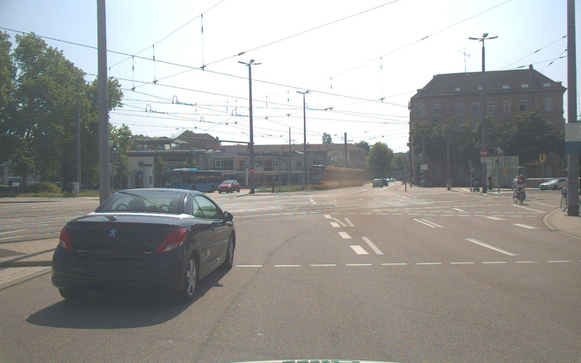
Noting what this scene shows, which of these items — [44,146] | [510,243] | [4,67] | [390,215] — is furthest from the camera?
[44,146]

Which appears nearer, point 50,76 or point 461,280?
point 461,280

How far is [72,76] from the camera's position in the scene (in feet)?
225

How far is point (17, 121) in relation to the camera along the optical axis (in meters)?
58.0

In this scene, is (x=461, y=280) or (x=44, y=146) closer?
(x=461, y=280)

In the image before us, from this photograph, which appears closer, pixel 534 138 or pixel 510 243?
pixel 510 243

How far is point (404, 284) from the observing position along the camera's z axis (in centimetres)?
746

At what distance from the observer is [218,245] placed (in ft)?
24.1

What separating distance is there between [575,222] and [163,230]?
660 inches

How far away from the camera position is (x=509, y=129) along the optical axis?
77.5 metres

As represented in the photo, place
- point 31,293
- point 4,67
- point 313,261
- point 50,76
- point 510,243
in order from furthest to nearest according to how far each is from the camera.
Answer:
point 50,76 → point 4,67 → point 510,243 → point 313,261 → point 31,293

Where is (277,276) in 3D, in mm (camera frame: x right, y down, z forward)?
(-293, 1560, 8158)

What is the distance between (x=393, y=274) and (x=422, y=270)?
2.51 feet

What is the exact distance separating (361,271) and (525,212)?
1683cm

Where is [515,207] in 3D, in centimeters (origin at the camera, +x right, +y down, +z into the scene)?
(1162, 146, 2576)

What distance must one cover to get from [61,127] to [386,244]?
190 ft

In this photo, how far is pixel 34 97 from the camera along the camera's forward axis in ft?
203

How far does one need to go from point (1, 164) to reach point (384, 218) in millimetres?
64129

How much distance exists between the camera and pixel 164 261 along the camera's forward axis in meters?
5.53

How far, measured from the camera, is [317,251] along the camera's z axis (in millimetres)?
11116

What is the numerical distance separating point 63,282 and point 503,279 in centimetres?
652

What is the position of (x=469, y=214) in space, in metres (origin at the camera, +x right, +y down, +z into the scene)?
(7.68, 1.51, 21.50)

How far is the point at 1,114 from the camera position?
56.3 metres
